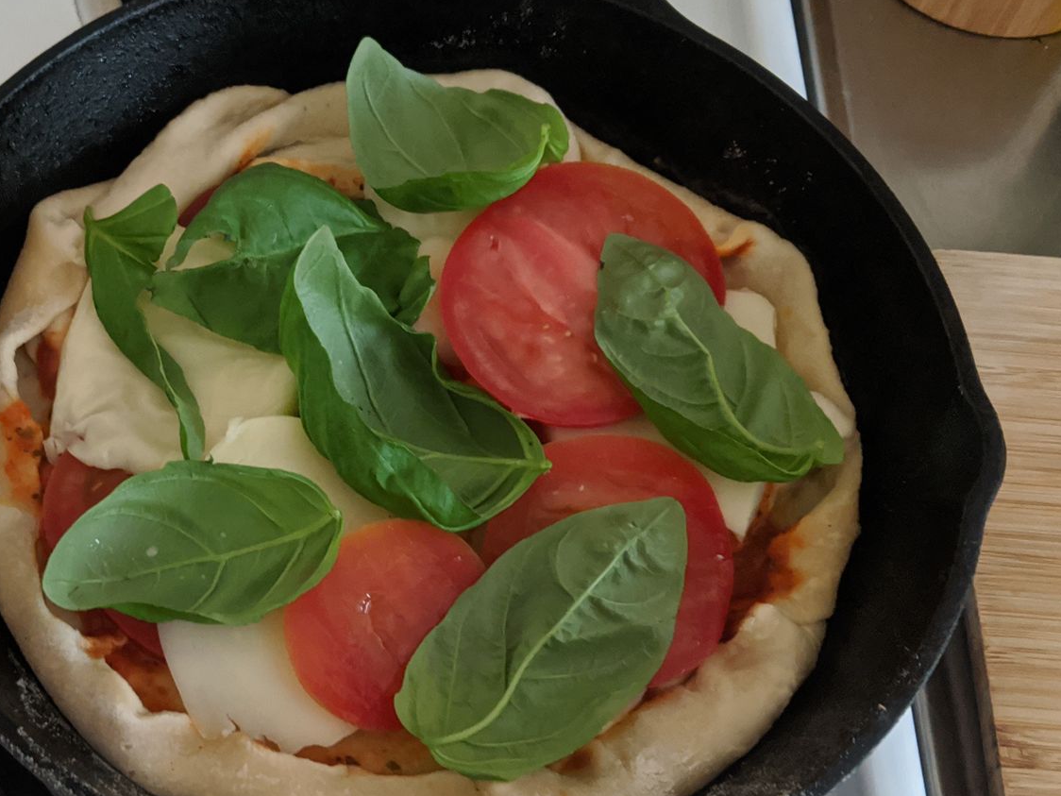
For this image, determine the depth of the red tomato slice seen at column 556, row 285. In centimetres, please. Tell me briefly. Answer: Estimated at 43.1 cm.
How far back from the lens is the pizza seen at column 414, row 472? In centimetres, please. Tell me briefly. Answer: The depth is 39.3 cm.
With the gripper opened to 5 cm, will the red tomato slice seen at column 556, row 285 fit between the fingers? Answer: No.
